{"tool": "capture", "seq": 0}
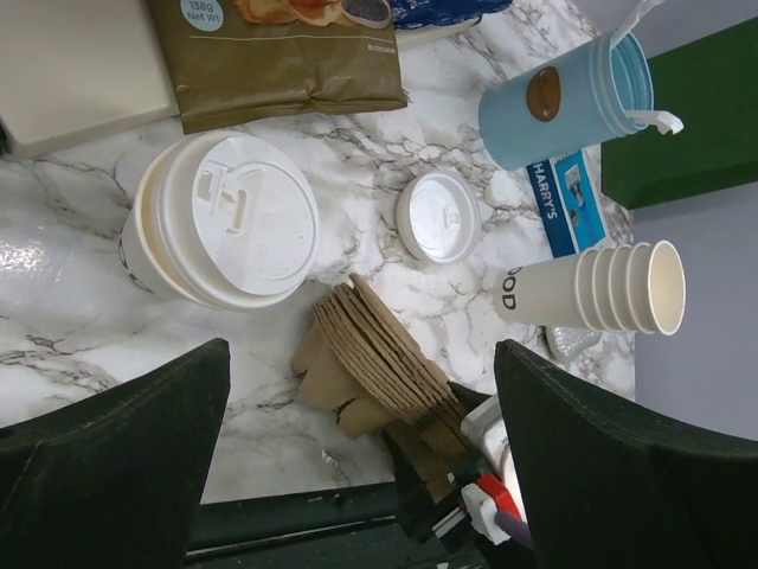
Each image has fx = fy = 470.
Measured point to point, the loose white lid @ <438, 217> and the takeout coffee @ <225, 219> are 11.1 inches apart.
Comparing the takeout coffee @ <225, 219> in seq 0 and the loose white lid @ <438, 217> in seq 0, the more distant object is the loose white lid.
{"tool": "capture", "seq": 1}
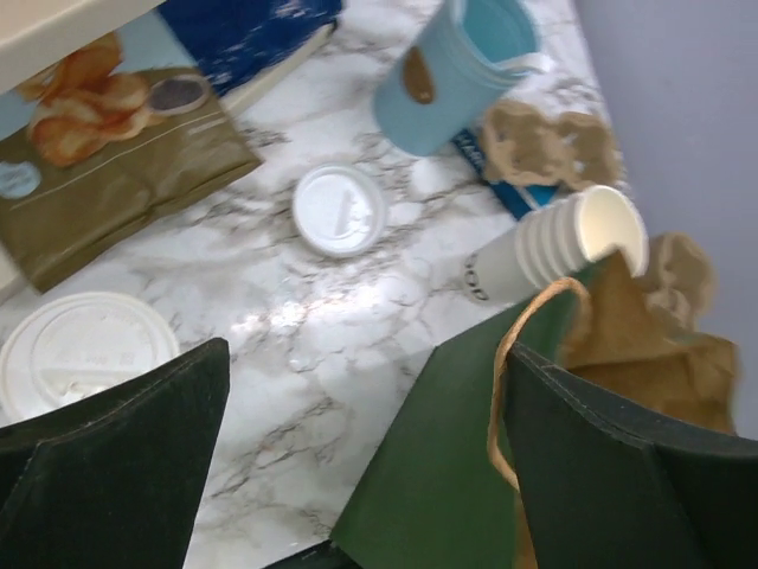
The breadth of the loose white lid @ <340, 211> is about 3.6 inches.
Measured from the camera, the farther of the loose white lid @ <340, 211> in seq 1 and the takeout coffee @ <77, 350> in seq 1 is the loose white lid.
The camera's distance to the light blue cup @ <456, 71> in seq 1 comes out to 16.6 inches.
